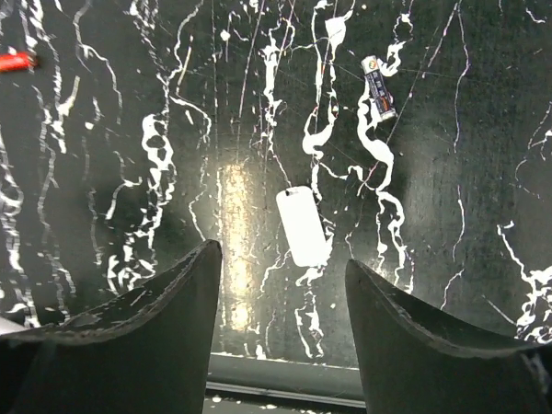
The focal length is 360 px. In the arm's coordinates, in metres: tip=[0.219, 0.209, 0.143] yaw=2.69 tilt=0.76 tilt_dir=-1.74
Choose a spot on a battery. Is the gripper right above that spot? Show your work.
Battery: at (382, 97)
Where the gripper would land: (326, 226)
Error right in the picture ≈ 0.039 m
Error up in the picture ≈ 0.090 m
Picture right, in the arm's axes = (cos(yaw), sin(yaw)) = (cos(2.69), sin(2.69)) = (-0.900, 0.436)
Picture up, in the arm's axes = (-sin(yaw), cos(yaw)) = (-0.436, -0.900)
Move = error right × picture right + error up × picture up = 0.039 × (-0.900, 0.436) + 0.090 × (-0.436, -0.900) = (-0.074, -0.064) m
Goal = tip + move = (0.219, 0.209) + (-0.074, -0.064) = (0.145, 0.145) m
Length of the move = √((-0.074)² + (-0.064)²) = 0.098 m
Lined up (within 0.02 m)? 0.098 ≥ 0.02, so no
